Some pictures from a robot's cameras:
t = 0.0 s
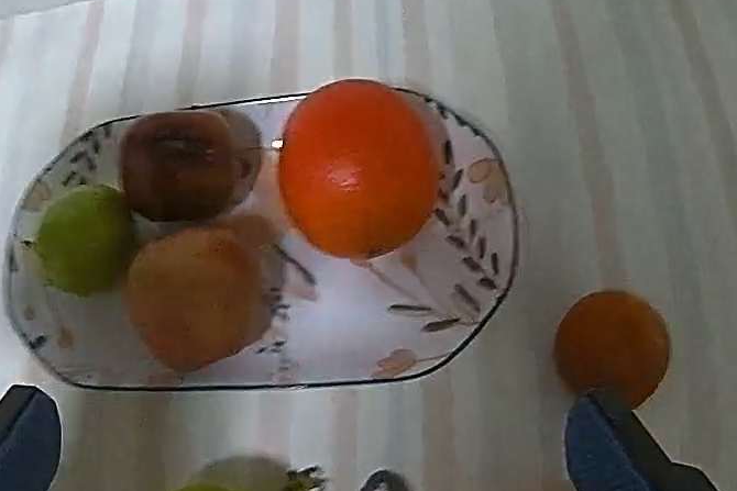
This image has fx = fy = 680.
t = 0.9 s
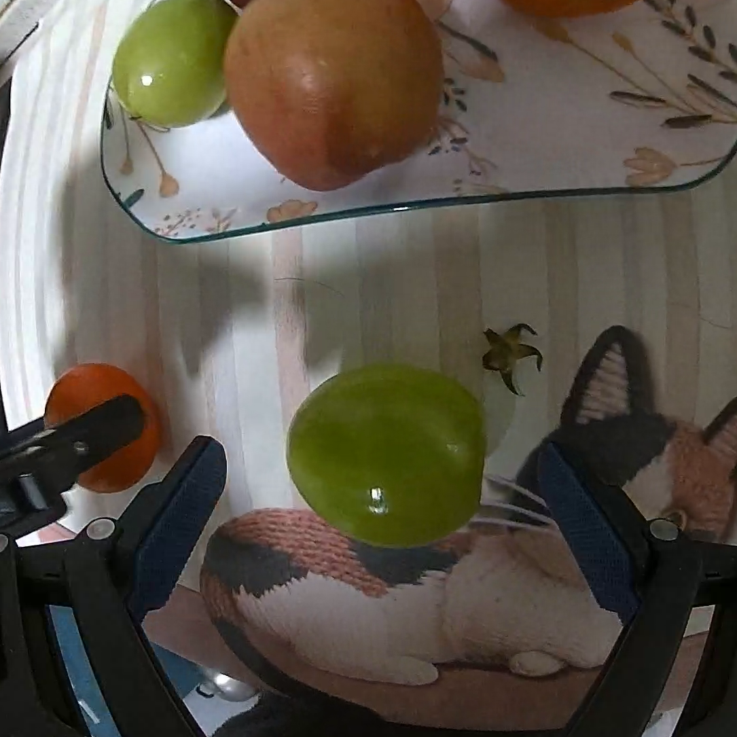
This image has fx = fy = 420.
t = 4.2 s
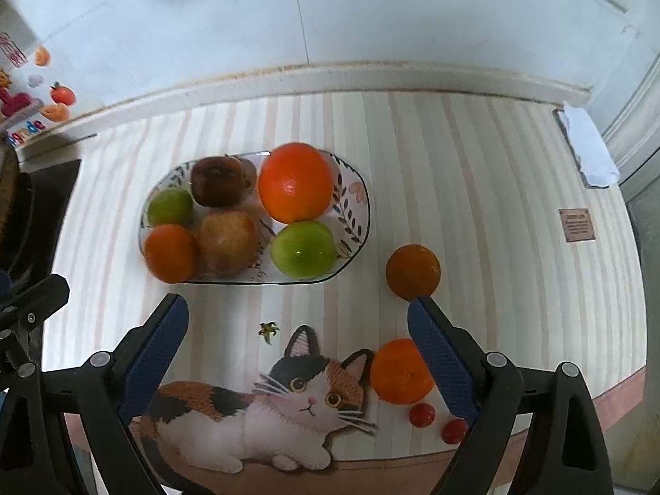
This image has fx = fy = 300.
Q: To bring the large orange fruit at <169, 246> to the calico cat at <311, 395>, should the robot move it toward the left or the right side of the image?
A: Right.
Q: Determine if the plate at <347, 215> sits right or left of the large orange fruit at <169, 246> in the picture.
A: Right.
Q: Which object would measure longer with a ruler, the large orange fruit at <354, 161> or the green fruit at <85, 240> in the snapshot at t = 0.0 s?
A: The large orange fruit.
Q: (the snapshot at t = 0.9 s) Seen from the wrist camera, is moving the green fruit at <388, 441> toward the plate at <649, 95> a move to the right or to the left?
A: Right.
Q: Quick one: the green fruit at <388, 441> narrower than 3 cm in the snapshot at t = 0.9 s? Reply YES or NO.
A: NO.
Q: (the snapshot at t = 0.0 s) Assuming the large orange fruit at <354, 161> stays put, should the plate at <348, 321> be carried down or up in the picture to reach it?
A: Up.
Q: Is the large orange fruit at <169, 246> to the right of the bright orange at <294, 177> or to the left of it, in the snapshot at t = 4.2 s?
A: Left.
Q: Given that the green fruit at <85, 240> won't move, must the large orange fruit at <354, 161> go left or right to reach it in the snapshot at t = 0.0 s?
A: Left.
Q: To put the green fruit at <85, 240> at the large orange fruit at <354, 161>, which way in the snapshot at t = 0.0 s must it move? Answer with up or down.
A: Up.
